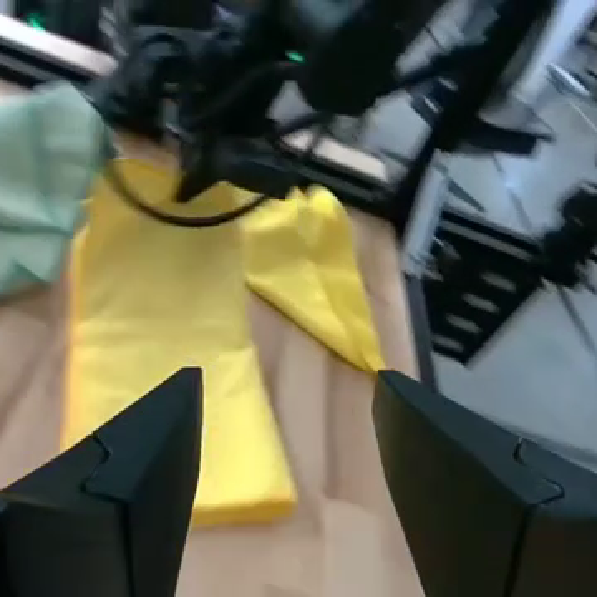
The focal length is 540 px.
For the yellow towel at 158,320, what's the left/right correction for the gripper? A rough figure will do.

Left 9 centimetres.

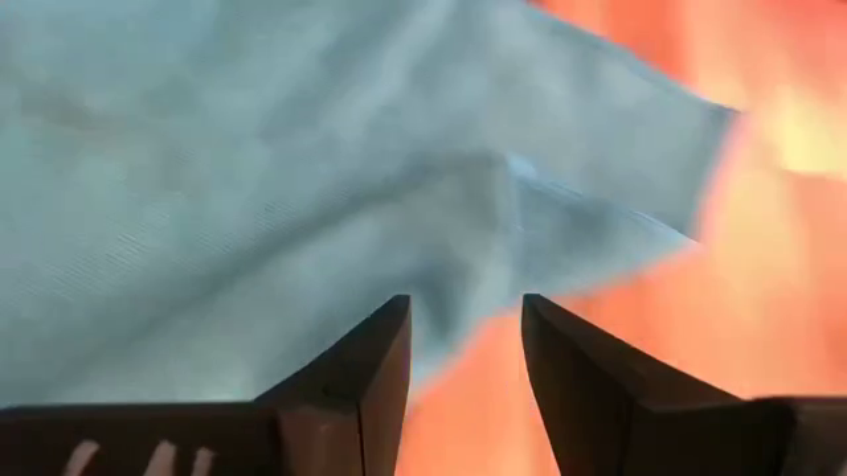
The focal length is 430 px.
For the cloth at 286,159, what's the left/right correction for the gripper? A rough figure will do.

Left 7 centimetres.

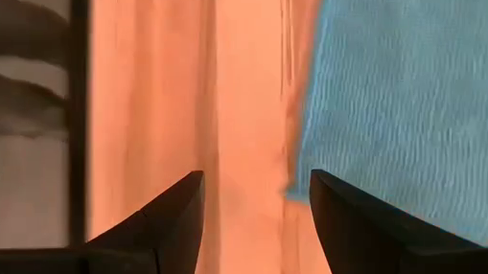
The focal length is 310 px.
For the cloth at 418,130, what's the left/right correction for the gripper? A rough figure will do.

Right 7 centimetres.

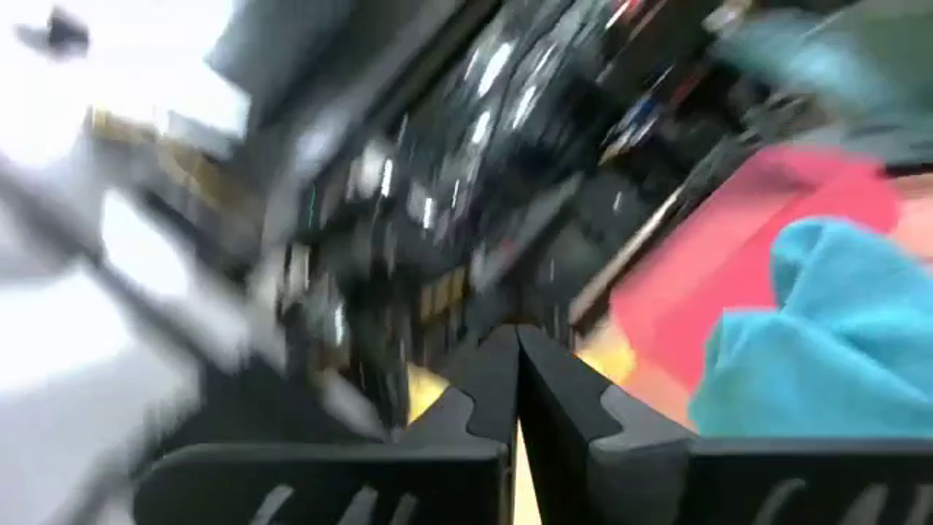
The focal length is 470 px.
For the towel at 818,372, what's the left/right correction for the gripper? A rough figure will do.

Right 20 centimetres.

